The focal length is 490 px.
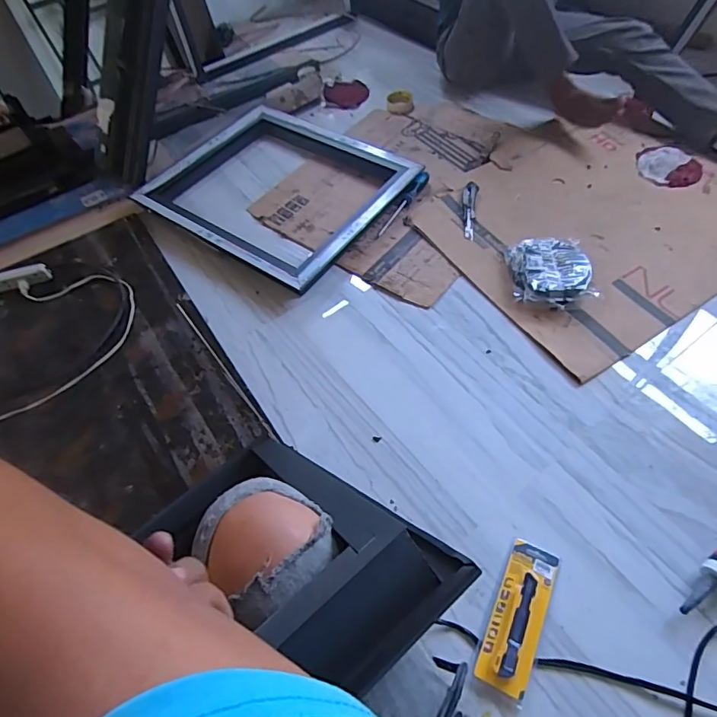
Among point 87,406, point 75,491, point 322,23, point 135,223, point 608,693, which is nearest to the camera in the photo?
point 608,693

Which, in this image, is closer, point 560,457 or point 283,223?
point 560,457

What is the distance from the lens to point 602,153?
131.6 cm

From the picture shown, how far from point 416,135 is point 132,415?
1.068 m

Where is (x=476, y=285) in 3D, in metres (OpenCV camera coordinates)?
(0.263, -0.163, 1.095)

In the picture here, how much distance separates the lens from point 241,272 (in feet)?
3.783

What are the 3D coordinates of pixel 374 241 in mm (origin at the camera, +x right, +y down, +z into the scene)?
(40, -283, 1188)

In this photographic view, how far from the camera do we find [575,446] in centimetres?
88.2

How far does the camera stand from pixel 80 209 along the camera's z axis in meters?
1.286

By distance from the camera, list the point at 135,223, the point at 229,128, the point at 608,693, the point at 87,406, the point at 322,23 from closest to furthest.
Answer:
the point at 608,693
the point at 87,406
the point at 135,223
the point at 229,128
the point at 322,23

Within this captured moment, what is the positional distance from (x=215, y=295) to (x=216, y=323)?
0.278 feet

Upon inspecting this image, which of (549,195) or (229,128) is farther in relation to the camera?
(229,128)

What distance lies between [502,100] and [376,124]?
1.366 ft

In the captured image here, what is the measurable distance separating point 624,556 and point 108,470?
0.882m

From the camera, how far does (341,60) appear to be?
1655mm

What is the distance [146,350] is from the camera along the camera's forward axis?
40.16 inches

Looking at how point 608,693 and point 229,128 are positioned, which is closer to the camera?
point 608,693

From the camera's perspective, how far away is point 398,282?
111.3 centimetres

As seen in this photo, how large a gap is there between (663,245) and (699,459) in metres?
0.533

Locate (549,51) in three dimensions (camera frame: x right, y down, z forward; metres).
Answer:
(0.506, -0.811, 1.293)

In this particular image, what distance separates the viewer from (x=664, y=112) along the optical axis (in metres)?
1.344

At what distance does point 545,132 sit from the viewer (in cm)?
138.8
